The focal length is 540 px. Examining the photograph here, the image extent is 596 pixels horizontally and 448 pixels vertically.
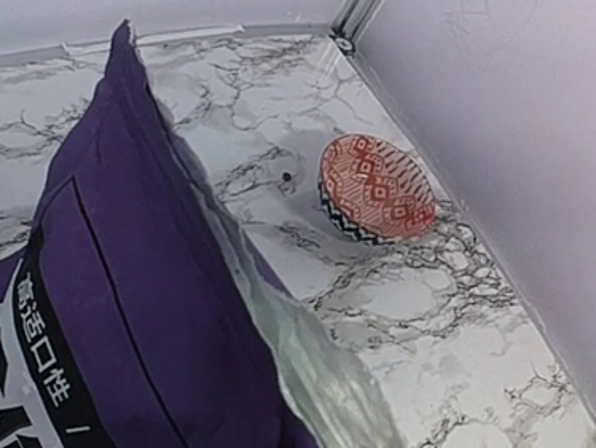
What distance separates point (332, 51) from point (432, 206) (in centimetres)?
28.8

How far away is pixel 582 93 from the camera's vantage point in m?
0.506

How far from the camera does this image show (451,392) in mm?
455

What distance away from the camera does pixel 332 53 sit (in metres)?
0.679

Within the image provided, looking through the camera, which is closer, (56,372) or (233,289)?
(233,289)

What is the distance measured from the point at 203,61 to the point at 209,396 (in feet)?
1.731

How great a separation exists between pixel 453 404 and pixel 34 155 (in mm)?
432

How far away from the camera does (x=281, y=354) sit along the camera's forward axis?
9.8 cm

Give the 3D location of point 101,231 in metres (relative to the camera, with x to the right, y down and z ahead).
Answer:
(-0.046, 0.001, 0.120)

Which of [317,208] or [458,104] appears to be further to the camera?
[458,104]

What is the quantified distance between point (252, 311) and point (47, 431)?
0.075m

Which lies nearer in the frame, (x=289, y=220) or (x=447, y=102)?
(x=289, y=220)

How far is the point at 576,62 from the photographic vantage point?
504 mm

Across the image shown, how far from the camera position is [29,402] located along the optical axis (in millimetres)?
131

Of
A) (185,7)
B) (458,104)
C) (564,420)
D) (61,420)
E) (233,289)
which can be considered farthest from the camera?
(458,104)

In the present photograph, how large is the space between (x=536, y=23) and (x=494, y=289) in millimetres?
300

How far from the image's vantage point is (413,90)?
0.695 m

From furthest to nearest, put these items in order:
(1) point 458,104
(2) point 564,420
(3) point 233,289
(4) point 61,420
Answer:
1. (1) point 458,104
2. (2) point 564,420
3. (4) point 61,420
4. (3) point 233,289

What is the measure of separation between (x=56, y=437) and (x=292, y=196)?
40.1 cm

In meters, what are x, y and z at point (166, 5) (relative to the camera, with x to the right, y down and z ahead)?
(-0.152, -0.251, 0.574)

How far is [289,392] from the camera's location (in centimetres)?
9.5

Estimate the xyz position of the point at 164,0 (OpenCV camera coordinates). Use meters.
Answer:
(-0.152, -0.254, 0.567)

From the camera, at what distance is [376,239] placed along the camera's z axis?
0.463 metres
